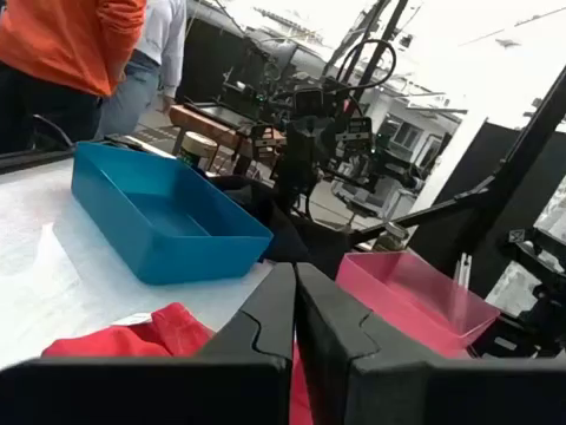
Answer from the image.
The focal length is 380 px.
the point at column 177, row 233 depth from viewpoint - 54 cm.
lens-to-point at column 155, row 380 distance - 3 cm.
closest between the point at column 428, row 17 and the point at column 65, row 381 - The point at column 65, row 381.
estimated depth of the point at column 322, row 256 - 63 cm.
camera depth of the point at column 196, row 193 - 60 cm.
